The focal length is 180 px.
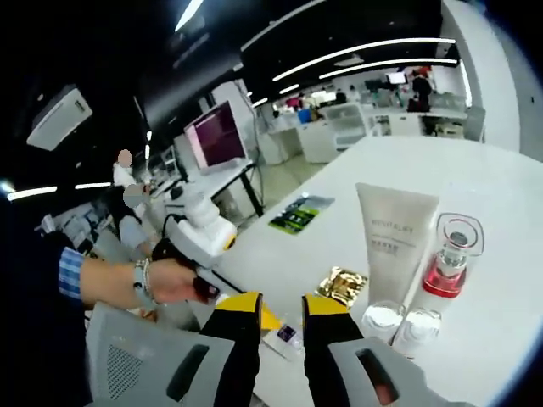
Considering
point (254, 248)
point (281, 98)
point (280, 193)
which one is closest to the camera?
point (254, 248)

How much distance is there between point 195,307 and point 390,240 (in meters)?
0.367

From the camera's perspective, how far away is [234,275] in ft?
1.164

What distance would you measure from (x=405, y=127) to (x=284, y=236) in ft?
7.487

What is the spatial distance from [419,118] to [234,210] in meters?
2.598

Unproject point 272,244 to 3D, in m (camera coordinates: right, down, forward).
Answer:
(-0.023, 0.074, 0.406)

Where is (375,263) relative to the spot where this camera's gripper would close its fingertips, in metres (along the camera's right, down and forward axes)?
(0.067, -0.012, 0.006)

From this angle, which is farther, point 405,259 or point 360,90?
point 360,90

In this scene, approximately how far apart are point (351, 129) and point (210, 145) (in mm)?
1656

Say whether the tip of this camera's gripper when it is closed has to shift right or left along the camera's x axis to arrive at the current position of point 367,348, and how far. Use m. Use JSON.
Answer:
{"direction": "right", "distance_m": 0.023}

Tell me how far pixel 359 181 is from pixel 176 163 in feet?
4.004

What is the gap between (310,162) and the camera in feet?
10.218

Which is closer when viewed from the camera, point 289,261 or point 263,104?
point 289,261

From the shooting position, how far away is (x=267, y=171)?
3646 mm

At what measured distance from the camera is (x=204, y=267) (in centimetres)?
19.0

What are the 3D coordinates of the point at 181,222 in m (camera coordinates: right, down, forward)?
(-0.124, 0.013, 0.196)

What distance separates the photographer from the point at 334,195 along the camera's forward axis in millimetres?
494

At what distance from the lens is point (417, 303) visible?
0.335ft

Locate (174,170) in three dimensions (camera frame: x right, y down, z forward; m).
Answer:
(-0.831, -0.318, 1.173)

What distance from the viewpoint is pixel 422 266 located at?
10.2cm

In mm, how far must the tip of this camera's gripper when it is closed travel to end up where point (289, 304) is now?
159

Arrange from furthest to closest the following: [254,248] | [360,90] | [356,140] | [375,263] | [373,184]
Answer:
[360,90] > [356,140] > [373,184] > [254,248] > [375,263]

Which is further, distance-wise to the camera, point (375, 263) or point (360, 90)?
point (360, 90)

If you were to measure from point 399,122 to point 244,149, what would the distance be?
2166 millimetres

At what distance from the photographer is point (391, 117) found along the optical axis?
68.95 inches

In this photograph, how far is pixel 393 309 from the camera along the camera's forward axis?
94 millimetres

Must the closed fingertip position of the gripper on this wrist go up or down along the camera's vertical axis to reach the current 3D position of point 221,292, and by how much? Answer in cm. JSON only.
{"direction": "down", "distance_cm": 3.6}
